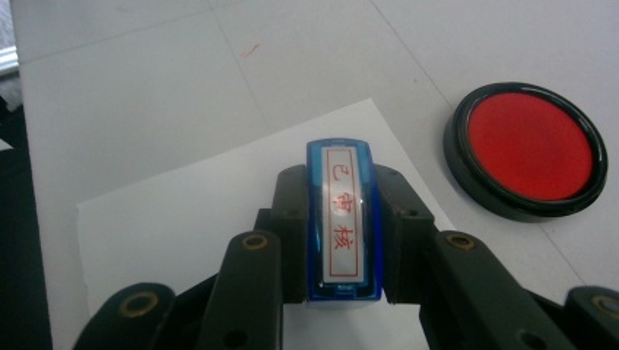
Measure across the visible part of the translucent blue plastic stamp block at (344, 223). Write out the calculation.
Physical span ≈ 4.4 cm
Edges: (343, 139), (345, 299)
Span in the image = sqrt((345 - 343)^2 + (299 - 139)^2) = 160 px
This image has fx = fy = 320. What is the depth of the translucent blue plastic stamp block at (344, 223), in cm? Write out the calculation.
Distance from the camera = focal length * physical span / span in the image = 320 * 4.4 / 160 = 8.8 cm
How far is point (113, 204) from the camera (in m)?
0.139
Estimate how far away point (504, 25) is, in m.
0.190
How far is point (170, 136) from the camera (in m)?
0.154
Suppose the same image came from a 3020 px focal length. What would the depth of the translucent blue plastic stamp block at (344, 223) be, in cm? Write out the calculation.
Distance from the camera = focal length * physical span / span in the image = 3020 * 4.4 / 160 = 83.1 cm
